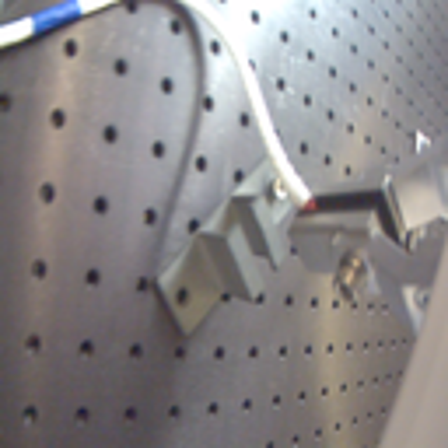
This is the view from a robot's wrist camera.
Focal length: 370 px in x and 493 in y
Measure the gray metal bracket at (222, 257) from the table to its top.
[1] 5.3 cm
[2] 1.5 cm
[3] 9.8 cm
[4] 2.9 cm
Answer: [4]
